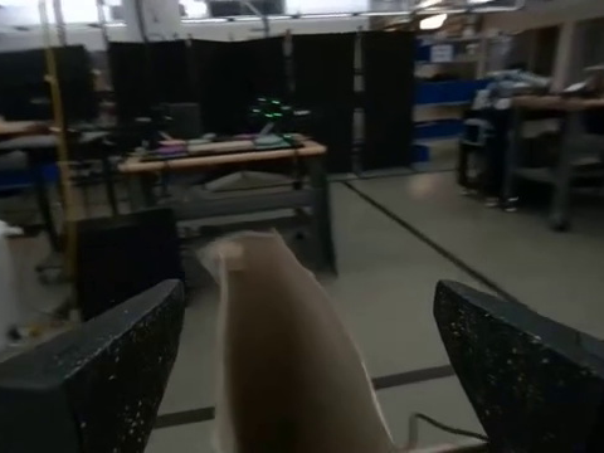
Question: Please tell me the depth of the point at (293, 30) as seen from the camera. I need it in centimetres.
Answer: 472 cm

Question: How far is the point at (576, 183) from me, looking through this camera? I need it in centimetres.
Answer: 363 cm

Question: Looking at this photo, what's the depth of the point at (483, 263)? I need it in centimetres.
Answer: 282 cm

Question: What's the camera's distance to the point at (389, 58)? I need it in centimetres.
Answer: 497 cm

